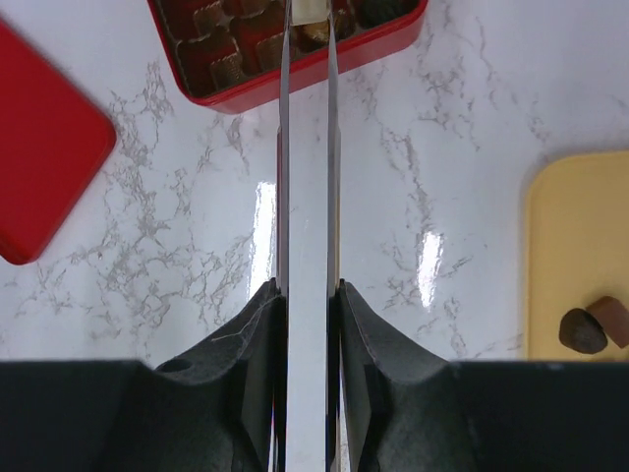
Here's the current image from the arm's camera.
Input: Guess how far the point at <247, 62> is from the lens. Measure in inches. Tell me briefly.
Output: Close to 11.2 inches.
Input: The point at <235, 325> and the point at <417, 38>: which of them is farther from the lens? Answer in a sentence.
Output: The point at <417, 38> lies farther out.
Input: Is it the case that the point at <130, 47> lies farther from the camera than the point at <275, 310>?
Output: yes
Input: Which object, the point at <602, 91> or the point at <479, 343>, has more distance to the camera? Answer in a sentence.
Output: The point at <479, 343> is more distant.
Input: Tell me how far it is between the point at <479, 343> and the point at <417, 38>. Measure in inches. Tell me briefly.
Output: 10.0 inches or so.
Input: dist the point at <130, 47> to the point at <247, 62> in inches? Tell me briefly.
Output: ~5.1 inches
